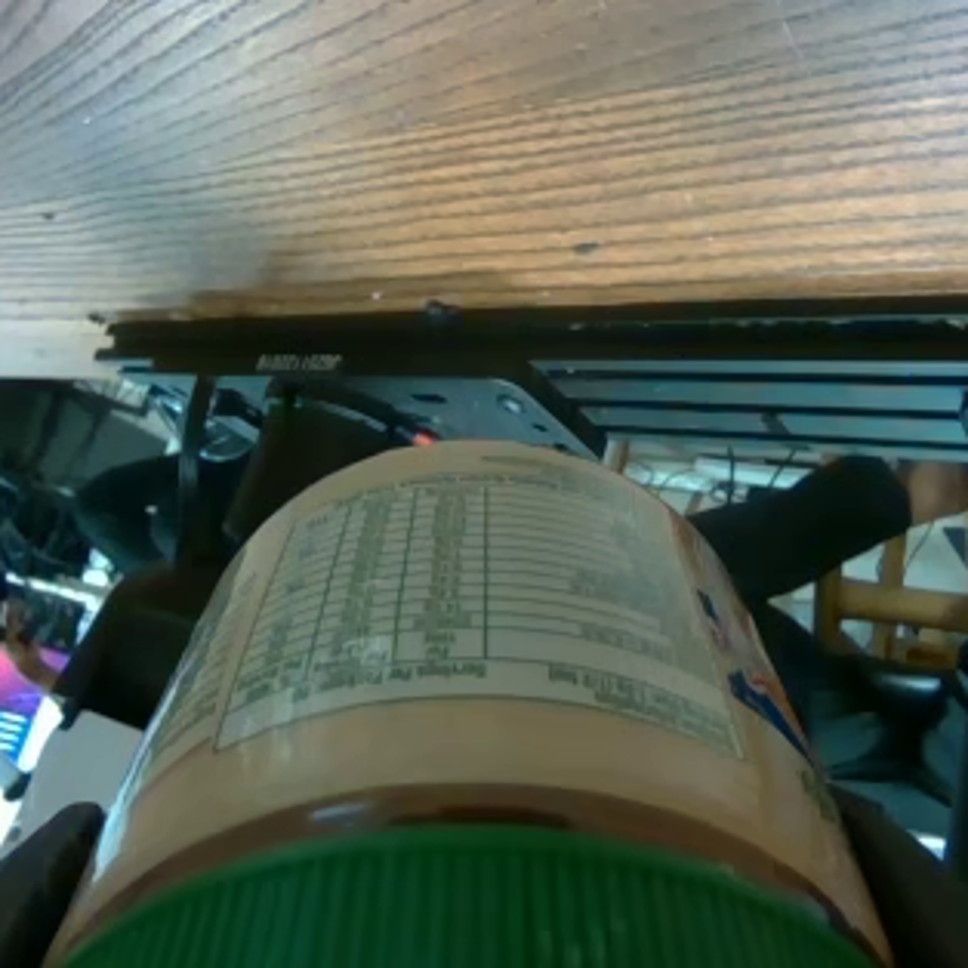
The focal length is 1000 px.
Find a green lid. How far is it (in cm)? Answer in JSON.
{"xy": [399, 941], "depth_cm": 5.5}
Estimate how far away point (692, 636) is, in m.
0.08
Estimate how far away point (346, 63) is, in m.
0.24
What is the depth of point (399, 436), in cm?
38.8
